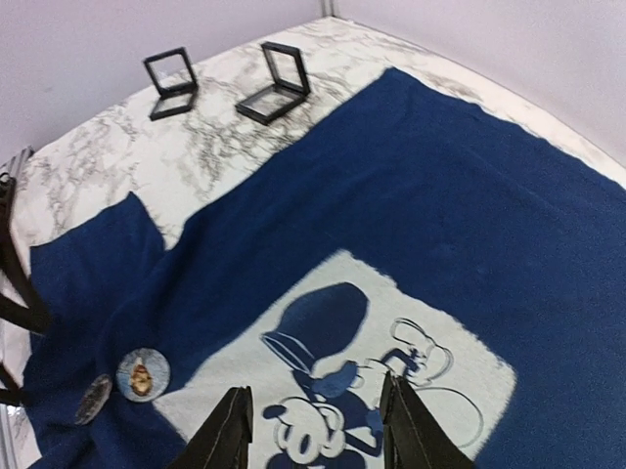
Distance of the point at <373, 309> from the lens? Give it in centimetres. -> about 23.0 centimetres
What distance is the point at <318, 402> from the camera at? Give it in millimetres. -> about 195 millimetres
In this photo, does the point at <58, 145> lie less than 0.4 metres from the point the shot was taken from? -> no
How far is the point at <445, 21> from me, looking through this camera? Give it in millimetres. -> about 441 millimetres
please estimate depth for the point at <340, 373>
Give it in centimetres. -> about 20.5 centimetres
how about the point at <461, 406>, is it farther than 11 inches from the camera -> no
